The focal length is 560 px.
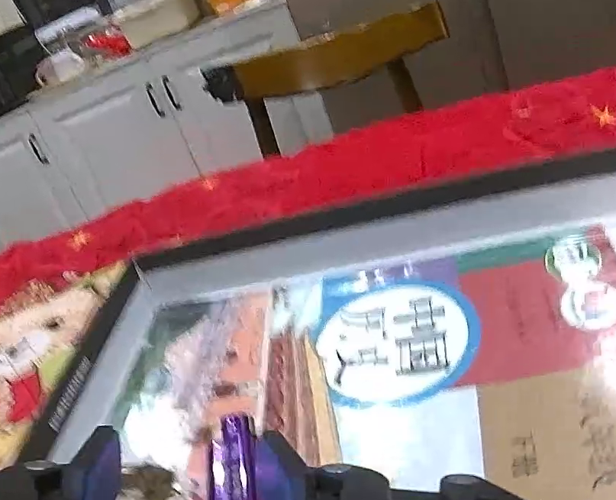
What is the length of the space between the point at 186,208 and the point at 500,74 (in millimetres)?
1054

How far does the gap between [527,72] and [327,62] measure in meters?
0.577

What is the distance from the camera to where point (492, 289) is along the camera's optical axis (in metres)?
0.266

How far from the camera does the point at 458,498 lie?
0.081m

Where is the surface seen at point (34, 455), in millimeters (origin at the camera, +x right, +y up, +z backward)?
(-122, -93, -225)

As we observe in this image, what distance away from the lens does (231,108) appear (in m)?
1.700

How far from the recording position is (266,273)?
0.330 m

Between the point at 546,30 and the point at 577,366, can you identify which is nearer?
the point at 577,366

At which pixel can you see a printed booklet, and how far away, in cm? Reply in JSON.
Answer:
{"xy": [400, 346], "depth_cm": 25.7}

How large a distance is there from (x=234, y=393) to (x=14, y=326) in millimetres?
247

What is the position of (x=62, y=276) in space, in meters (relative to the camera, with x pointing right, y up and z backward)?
(-0.209, -0.021, -0.458)

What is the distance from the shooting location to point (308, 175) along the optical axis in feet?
1.486

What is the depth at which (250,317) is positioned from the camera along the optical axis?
308 mm

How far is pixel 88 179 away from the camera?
181.0cm

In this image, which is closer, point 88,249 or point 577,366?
point 577,366

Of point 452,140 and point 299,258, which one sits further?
point 452,140

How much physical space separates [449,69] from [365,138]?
0.907 m

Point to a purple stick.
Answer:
[237, 498]

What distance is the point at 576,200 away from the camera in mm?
286
